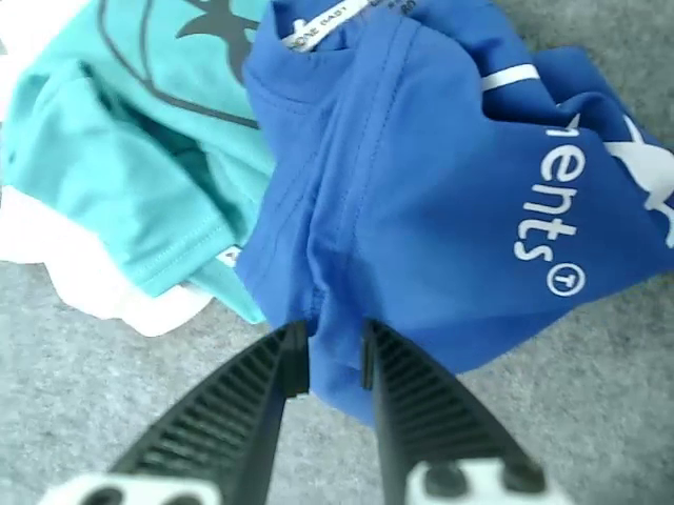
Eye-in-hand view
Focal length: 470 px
How far is the teal shirt at column 117, row 158 away from the white shirt at column 74, row 274 in centimeters?
roughly 7 cm
How far into the scene is the crumpled blue shirt at column 442, row 158, counting from the camera in centimeters?
roughly 16 cm
Find the real distance, not the image one, between the crumpled blue shirt at column 442, row 158 and the spot at pixel column 75, row 327. Use centimeters.
roughly 24 cm
depth of the teal shirt at column 117, row 158
Use centimeters.
roughly 21 cm
So how far away from us is the white shirt at column 74, row 274 in this picture in centimeters?
roughly 24 cm
The spot at pixel column 75, row 327 — depth in centimeters?
roughly 29 cm
